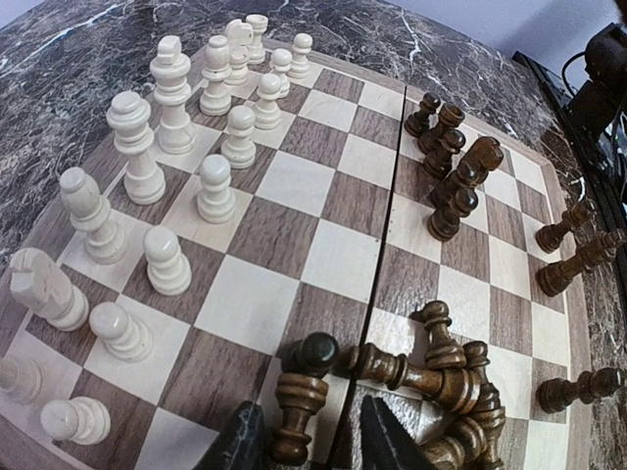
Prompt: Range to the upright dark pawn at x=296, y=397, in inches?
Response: 3.6

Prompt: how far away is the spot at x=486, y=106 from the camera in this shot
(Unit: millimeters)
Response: 293

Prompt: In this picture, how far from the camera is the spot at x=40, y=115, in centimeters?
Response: 17.4

